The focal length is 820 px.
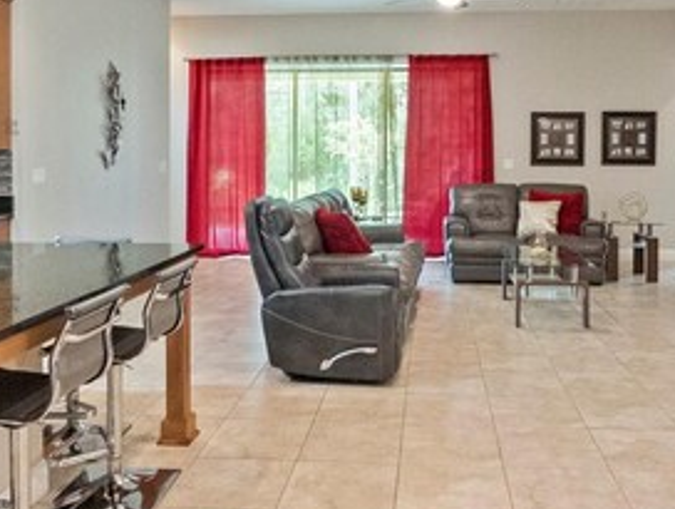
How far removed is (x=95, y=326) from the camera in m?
2.55

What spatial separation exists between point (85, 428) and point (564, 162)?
7.55 metres

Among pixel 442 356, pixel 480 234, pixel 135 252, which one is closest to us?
pixel 135 252

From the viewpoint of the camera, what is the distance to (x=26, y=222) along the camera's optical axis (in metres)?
6.23

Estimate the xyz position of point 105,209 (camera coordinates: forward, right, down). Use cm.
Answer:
(755, -206, -41)

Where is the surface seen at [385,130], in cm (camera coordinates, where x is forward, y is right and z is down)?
(1011, 61, -154)

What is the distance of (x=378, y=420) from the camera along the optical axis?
13.7ft

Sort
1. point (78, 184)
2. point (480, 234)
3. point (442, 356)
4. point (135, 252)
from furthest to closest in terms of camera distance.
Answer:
1. point (480, 234)
2. point (78, 184)
3. point (442, 356)
4. point (135, 252)

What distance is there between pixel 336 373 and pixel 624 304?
3574 mm

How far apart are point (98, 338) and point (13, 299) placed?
273mm

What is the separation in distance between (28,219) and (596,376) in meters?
4.18

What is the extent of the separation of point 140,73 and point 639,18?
5833mm

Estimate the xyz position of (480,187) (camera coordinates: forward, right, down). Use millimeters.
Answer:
(9260, 1636, -769)

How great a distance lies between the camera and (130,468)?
11.7 ft

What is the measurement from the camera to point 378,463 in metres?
3.59

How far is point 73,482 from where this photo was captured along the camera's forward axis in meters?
3.45

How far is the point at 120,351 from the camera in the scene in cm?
316

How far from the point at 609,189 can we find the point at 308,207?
522 centimetres

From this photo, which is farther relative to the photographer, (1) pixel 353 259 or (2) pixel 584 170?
(2) pixel 584 170

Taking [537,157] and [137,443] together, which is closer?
[137,443]

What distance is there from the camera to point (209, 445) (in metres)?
3.84

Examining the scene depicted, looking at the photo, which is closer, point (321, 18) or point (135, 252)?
point (135, 252)

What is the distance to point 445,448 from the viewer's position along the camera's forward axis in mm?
3766
